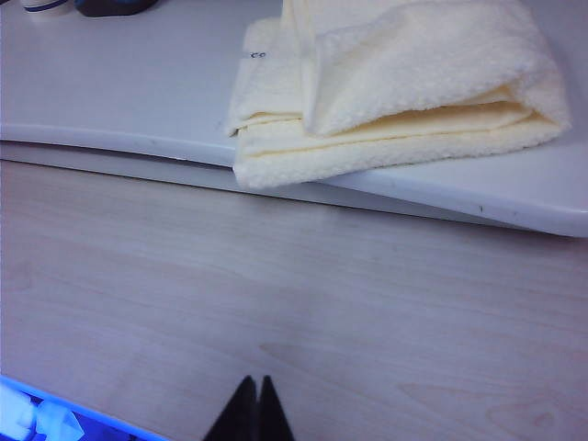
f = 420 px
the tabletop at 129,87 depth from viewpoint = 0.368 metres.
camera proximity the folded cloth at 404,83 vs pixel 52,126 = The folded cloth at 404,83.
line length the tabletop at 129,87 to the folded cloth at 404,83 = 0.254 metres.
